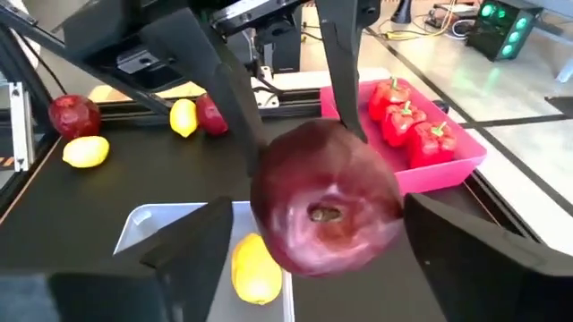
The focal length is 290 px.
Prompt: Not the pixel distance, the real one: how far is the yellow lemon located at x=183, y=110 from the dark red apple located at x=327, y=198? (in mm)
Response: 497

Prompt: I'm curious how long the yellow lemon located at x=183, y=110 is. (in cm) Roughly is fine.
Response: 7

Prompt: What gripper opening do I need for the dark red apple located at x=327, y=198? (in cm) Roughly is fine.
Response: 6

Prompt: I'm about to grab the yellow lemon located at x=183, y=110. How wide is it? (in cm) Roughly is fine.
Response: 5

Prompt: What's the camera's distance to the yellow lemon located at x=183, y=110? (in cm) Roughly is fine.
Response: 54

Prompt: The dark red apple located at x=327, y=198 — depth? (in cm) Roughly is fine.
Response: 10

